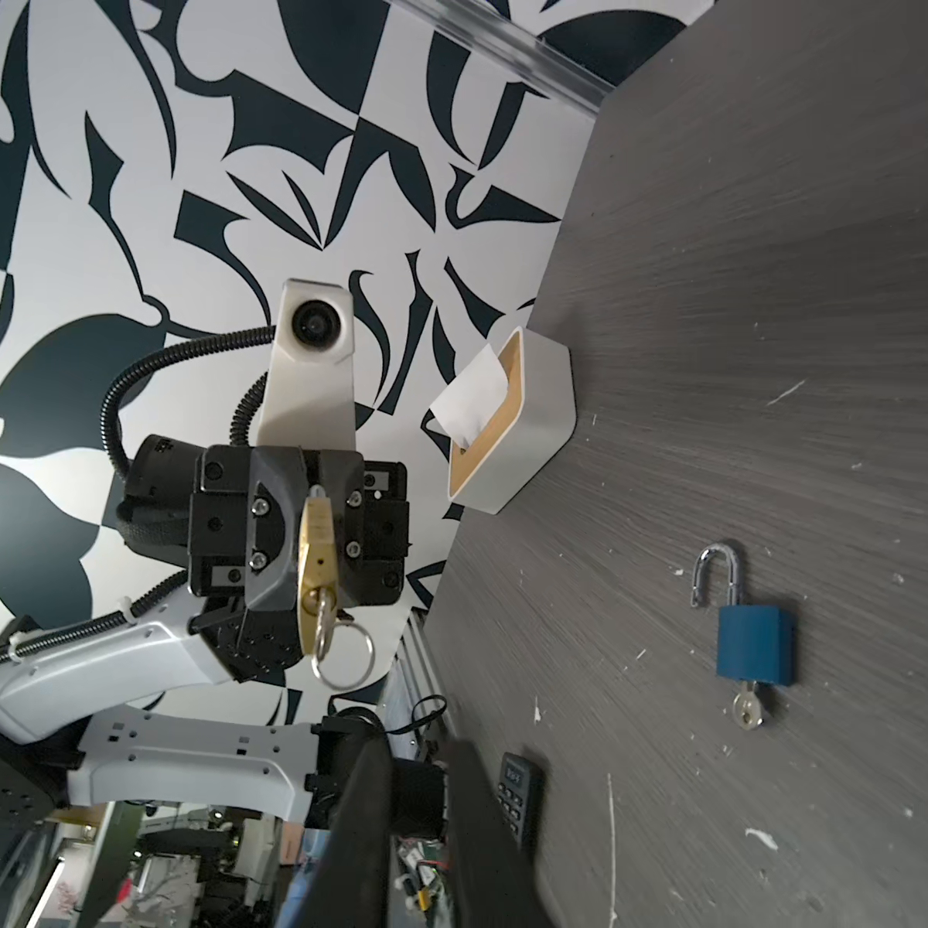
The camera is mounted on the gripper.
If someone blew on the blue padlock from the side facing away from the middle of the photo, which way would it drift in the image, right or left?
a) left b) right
a) left

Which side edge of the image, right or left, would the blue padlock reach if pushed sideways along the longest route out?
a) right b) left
b) left

